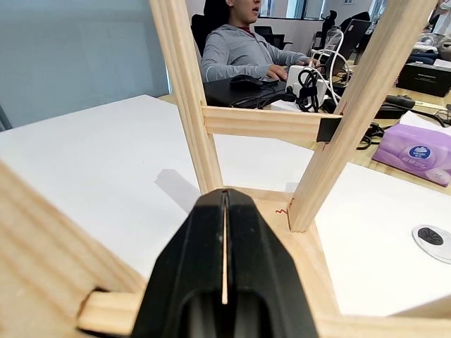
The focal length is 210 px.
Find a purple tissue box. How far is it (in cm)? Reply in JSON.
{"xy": [417, 151], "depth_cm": 35.9}
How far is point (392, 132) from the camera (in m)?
0.38
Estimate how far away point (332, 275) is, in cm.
22.0
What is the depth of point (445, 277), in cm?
21.7
